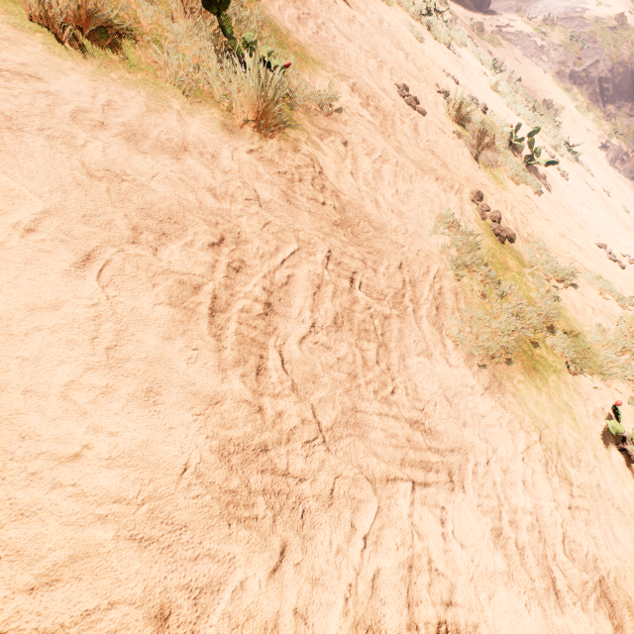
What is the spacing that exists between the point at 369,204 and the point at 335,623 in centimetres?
255

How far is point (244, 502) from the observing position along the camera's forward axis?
1146mm

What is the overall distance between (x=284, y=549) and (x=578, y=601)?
176 centimetres

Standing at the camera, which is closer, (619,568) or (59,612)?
(59,612)

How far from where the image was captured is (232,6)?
2.81 meters

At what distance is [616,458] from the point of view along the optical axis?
2744mm

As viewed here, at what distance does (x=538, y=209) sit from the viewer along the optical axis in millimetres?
5840

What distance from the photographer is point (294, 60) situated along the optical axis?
10.3 feet

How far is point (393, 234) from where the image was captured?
2629 mm

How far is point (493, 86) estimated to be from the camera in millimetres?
10758

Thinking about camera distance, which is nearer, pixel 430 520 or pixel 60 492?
pixel 60 492

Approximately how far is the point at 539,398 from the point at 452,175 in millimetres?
2969

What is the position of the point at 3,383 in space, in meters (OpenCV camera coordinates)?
(-0.95, 0.20, 0.96)

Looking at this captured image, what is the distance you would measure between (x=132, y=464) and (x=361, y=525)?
920 mm

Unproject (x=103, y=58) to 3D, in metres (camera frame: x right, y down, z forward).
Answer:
(-1.25, -1.51, 1.86)

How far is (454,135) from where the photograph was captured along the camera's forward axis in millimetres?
5266

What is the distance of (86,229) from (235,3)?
3.21 m

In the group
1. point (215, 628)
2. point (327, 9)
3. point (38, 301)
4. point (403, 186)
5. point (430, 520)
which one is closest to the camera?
point (215, 628)

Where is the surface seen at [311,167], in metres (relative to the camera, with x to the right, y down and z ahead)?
(-0.04, -1.14, 2.43)

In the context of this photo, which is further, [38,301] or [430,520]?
[430,520]

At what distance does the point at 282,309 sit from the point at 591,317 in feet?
14.4

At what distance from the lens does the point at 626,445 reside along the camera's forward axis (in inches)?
108

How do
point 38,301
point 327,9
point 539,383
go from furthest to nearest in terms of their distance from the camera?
1. point 327,9
2. point 539,383
3. point 38,301
